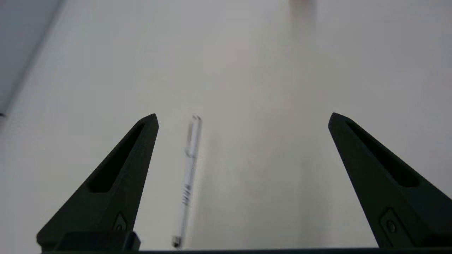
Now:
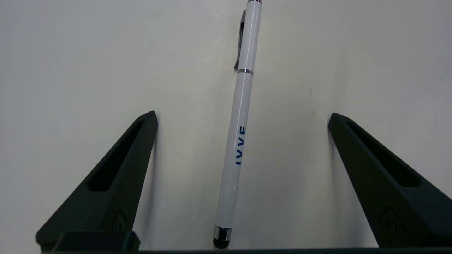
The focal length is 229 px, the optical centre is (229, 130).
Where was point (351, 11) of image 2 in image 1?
[251, 121]
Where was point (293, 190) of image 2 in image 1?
[219, 219]
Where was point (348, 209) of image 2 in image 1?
[247, 228]
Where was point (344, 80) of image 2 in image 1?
[246, 159]
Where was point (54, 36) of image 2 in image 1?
[102, 143]
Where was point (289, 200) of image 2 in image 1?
[217, 224]
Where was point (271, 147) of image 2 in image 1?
[208, 197]
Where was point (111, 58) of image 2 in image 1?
hidden
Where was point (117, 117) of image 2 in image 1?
hidden
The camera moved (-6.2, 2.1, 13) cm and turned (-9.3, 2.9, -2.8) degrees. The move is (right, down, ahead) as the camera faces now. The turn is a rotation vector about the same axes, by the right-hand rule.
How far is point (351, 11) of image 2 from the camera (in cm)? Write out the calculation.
Match in image 1: (251, 121)
Lens distortion: small
With the camera's turn undone = (251, 121) rotated by (9.3, -2.9, 2.8) degrees = (241, 84)
Shift in x = 241 − 351 = -110 px
Pixels from centre = 241 − 229 = 12 px
Depth = (focal length × move right − pixels from centre × move ahead) / shift = (229 × (-6.2) − 12 × 13) / (-110) = (-1419.8 − 156) / (-110) = -1575.8 / (-110) = 14.3 cm
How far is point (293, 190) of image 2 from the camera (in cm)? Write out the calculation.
Match in image 1: (219, 219)
Lens distortion: small
With the camera's turn undone = (219, 219) rotated by (9.3, -2.9, 2.8) degrees = (205, 178)
Shift in x = 205 − 293 = -88 px
Pixels from centre = 205 − 229 = -24 px
Depth = (focal length × move right − pixels from centre × move ahead) / shift = (229 × (-6.2) − (-24) × 13) / (-88) = (-1419.8 − (-312)) / (-88) = -1107.8 / (-88) = 12.6 cm
